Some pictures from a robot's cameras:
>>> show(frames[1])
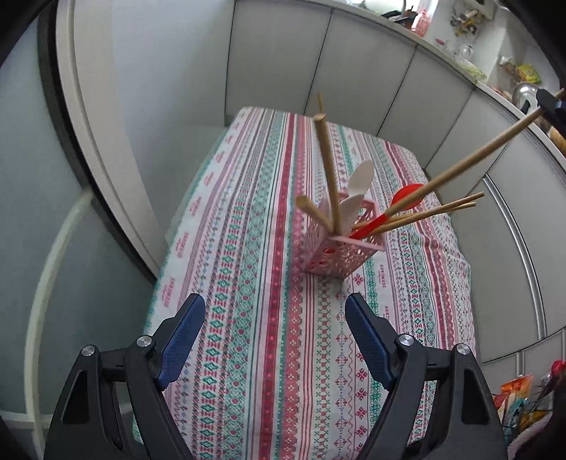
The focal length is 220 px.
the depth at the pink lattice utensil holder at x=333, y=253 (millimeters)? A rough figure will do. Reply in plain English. 254 millimetres from the camera.
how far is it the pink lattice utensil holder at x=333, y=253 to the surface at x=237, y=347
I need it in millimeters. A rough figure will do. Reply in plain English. I'd say 162 millimetres.
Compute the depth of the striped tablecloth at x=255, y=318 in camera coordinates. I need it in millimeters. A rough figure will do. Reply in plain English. Approximately 259 millimetres.
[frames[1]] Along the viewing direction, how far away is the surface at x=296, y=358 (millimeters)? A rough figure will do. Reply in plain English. Roughly 240 millimetres from the viewpoint.
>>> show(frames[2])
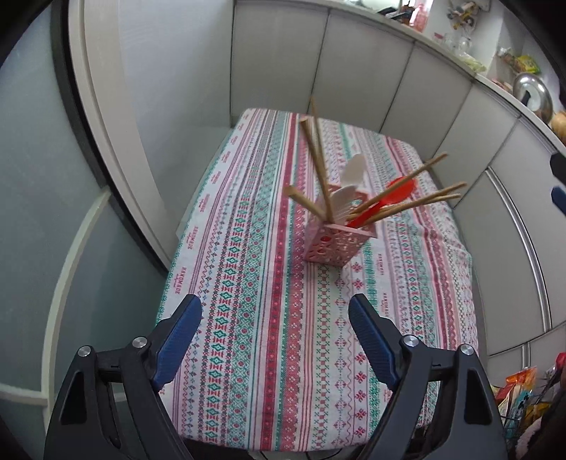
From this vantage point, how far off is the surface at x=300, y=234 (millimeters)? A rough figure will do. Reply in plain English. The camera is 357 millimetres from the surface at x=300, y=234.
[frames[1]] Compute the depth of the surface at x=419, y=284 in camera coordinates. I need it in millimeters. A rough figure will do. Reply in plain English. 327 millimetres or so.
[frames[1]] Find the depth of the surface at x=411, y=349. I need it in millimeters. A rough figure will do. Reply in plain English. Roughly 63 millimetres from the viewpoint.
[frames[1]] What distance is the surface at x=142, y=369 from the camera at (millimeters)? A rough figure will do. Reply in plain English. 54 millimetres.
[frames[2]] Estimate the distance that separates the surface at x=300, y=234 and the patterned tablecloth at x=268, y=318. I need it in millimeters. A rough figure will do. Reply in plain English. About 146 millimetres.
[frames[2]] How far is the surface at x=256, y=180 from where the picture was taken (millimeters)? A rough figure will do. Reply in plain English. Maybe 419 millimetres.
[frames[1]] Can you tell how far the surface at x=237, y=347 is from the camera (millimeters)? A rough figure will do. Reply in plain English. The depth is 236 millimetres.
